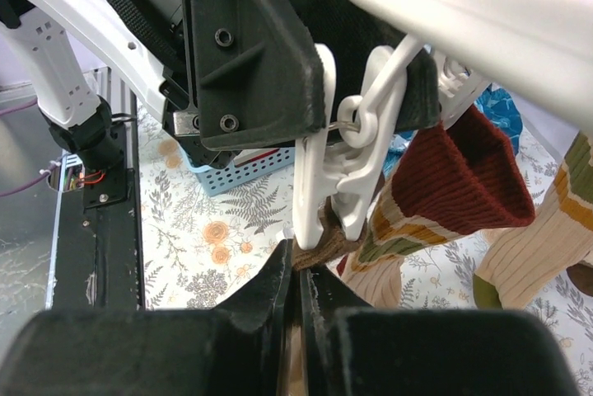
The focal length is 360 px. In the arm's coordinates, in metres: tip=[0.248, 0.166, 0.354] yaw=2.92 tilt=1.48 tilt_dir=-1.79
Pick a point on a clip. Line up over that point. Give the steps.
Clip: at (333, 177)
Where the gripper would land: (297, 245)
Error right in the image ≈ 0.012 m
Error up in the image ≈ -0.016 m (measured parallel to the ground, though from here the point appears above the landing spot)
Image right, in the arm's axes = (cos(yaw), sin(yaw)) = (cos(2.92), sin(2.92)) = (-0.976, 0.220)
Image up, in the arm's axes = (-sin(yaw), cos(yaw)) = (-0.220, -0.976)
Move = error right * image right + error up * image up = 0.012 * (-0.976, 0.220) + (-0.016) * (-0.220, -0.976) = (-0.008, 0.018) m
Target = tip + move = (0.248, 0.166) + (-0.008, 0.018) = (0.240, 0.184) m
Distance to move = sqrt((-0.008)^2 + 0.018^2) = 0.01970 m
Already lined up (within 0.02 m)? 0.01970 < 0.02, so yes
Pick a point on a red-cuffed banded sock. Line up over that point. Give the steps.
Red-cuffed banded sock: at (457, 177)
Where the gripper would land: (297, 245)
Error right in the image ≈ 0.065 m
Error up in the image ≈ 0.017 m
Image right, in the arm's axes = (cos(yaw), sin(yaw)) = (cos(2.92), sin(2.92)) = (-0.976, 0.220)
Image up, in the arm's axes = (-sin(yaw), cos(yaw)) = (-0.220, -0.976)
Move = error right * image right + error up * image up = 0.065 * (-0.976, 0.220) + 0.017 * (-0.220, -0.976) = (-0.067, -0.002) m
Target = tip + move = (0.248, 0.166) + (-0.067, -0.002) = (0.181, 0.164) m
Distance to move = sqrt((-0.067)^2 + (-0.002)^2) = 0.067 m
Already lined up (within 0.02 m)? 0.067 >= 0.02, so no
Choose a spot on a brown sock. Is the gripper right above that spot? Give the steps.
Brown sock: at (327, 239)
Where the gripper would land: (297, 245)
Error right in the image ≈ 0.011 m
Error up in the image ≈ -0.021 m
Image right, in the arm's axes = (cos(yaw), sin(yaw)) = (cos(2.92), sin(2.92)) = (-0.976, 0.220)
Image up, in the arm's axes = (-sin(yaw), cos(yaw)) = (-0.220, -0.976)
Move = error right * image right + error up * image up = 0.011 * (-0.976, 0.220) + (-0.021) * (-0.220, -0.976) = (-0.006, 0.023) m
Target = tip + move = (0.248, 0.166) + (-0.006, 0.023) = (0.242, 0.189) m
Distance to move = sqrt((-0.006)^2 + 0.023^2) = 0.024 m
Lined up (within 0.02 m)? 0.024 >= 0.02, so no
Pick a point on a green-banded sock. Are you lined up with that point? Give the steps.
Green-banded sock: at (548, 239)
Where the gripper would land: (297, 245)
Error right in the image ≈ 0.208 m
Error up in the image ≈ 0.073 m
Image right, in the arm's axes = (cos(yaw), sin(yaw)) = (cos(2.92), sin(2.92)) = (-0.976, 0.220)
Image up, in the arm's axes = (-sin(yaw), cos(yaw)) = (-0.220, -0.976)
Move = error right * image right + error up * image up = 0.208 * (-0.976, 0.220) + 0.073 * (-0.220, -0.976) = (-0.219, -0.025) m
Target = tip + move = (0.248, 0.166) + (-0.219, -0.025) = (0.029, 0.141) m
Distance to move = sqrt((-0.219)^2 + (-0.025)^2) = 0.220 m
Lined up (within 0.02 m)? 0.220 >= 0.02, so no
